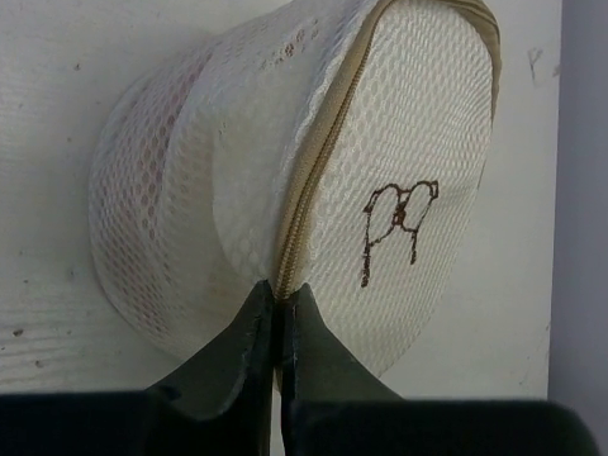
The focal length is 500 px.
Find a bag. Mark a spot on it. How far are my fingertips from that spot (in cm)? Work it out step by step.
Where the fingertips would meet: pixel (291, 292), depth ~ 14.8 cm
Bag: pixel (308, 148), depth ~ 13.4 cm
Forward = object depth - fingertip depth = 13.4 - 14.8 = -1.4 cm
Right of the fingertips ~ 0.5 cm
Down from the fingertips ~ -4.1 cm
Distance = sqrt(forward**2 + right**2 + down**2) = sqrt((-1.4)**2 + 0.5**2 + (-4.1)**2) = 4.4 cm
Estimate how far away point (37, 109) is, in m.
0.196
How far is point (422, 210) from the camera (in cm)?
20.0
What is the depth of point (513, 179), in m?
0.538
